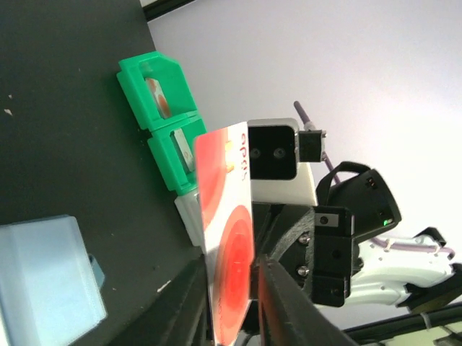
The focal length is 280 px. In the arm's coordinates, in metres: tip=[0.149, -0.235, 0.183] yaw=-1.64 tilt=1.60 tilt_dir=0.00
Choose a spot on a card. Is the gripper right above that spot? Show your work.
Card: at (221, 149)
Spot straight below the gripper: (222, 276)
Gap right in the picture ≈ -0.038 m
Gap up in the picture ≈ 0.012 m
Picture right, in the arm's axes = (cos(yaw), sin(yaw)) = (cos(-1.64), sin(-1.64)) = (-0.069, -0.998)
Picture up, in the arm's axes = (-sin(yaw), cos(yaw)) = (0.998, -0.069)
Move = gap right × picture right + gap up × picture up = -0.038 × (-0.069, -0.998) + 0.012 × (0.998, -0.069) = (0.015, 0.037) m
Target = tip + move = (0.149, -0.235) + (0.015, 0.037) = (0.164, -0.198) m
Length of the move = √(0.015² + 0.037²) = 0.040 m
Lined up (within 0.02 m)? 0.040 ≥ 0.02, so no
